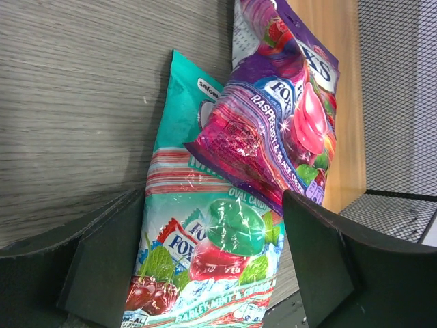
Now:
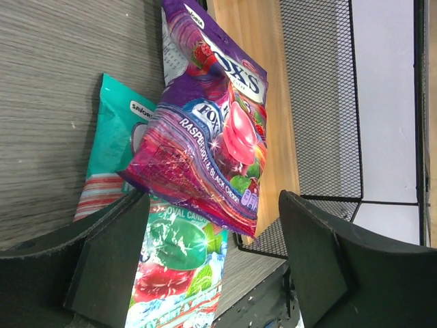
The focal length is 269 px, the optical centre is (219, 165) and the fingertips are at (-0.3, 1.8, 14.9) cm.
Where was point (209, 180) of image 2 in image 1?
[276, 164]
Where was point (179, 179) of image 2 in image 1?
[246, 158]
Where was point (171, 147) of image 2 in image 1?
[241, 123]
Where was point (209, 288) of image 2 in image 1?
[263, 280]
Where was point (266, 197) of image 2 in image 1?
[330, 192]
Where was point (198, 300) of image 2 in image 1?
[251, 290]
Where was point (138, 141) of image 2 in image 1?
[206, 116]
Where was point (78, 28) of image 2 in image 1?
[153, 4]
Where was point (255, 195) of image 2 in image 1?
[320, 189]
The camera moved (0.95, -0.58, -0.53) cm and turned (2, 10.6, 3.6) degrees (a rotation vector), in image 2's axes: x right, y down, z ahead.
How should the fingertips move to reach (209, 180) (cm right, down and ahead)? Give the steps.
In image 1: (276, 164)
Lens distortion: small
Corrected for the turn = (276, 164) rotated by (-2, -10.6, -3.6) degrees = (226, 171)
Disparity in x = 226 - 209 = 17 px
Pixels from centre = 226 - 219 = 7 px
Depth = (focal length * move right - pixels from centre * move ahead) / disparity = (269 * 0.95 - 7 * (-0.53)) / 17 = (255.55 - (-3.71)) / 17 = 259.26 / 17 = 15.3 cm
Right of the camera = (x - centre x) * depth / focal length = (209 - 219) * 15.3 / 269 = -0.6 cm
Down from the camera = (y - centre y) * depth / focal length = (180 - 165) * 15.3 / 269 = 0.9 cm
From the fingertips = (right, down, depth) - fingertips = (-0.6, 0.9, 15.3) - (-0.3, 1.8, 14.9) = (-0.3, -0.9, 0.4) cm
Between the fingers? maybe
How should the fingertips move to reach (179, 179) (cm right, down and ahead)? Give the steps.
In image 1: (246, 158)
Lens distortion: small
Corrected for the turn = (246, 158) rotated by (-2, -10.6, -3.6) degrees = (196, 167)
Disparity in x = 196 - 179 = 17 px
Pixels from centre = 196 - 219 = -23 px
Depth = (focal length * move right - pixels from centre * move ahead) / disparity = (269 * 0.95 - (-23) * (-0.53)) / 17 = (255.55 - 12.19) / 17 = 243.36 / 17 = 14.3 cm
Right of the camera = (x - centre x) * depth / focal length = (179 - 219) * 14.3 / 269 = -2.1 cm
Down from the camera = (y - centre y) * depth / focal length = (179 - 165) * 14.3 / 269 = 0.7 cm
From the fingertips = (right, down, depth) - fingertips = (-2.1, 0.7, 14.3) - (-0.3, 1.8, 14.9) = (-1.8, -1.1, -0.6) cm
Between the fingers? maybe
